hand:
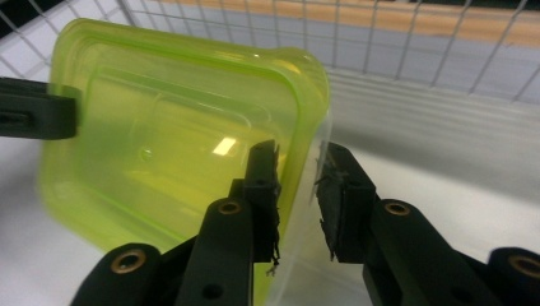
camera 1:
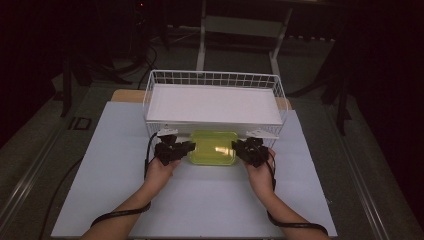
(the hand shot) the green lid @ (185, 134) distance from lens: 145 mm
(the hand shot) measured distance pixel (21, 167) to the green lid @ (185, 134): 193 mm
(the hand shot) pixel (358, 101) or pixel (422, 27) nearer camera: Pixel (358, 101)
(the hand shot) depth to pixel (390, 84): 215 mm
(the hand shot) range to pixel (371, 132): 190 mm
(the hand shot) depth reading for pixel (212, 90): 136 mm
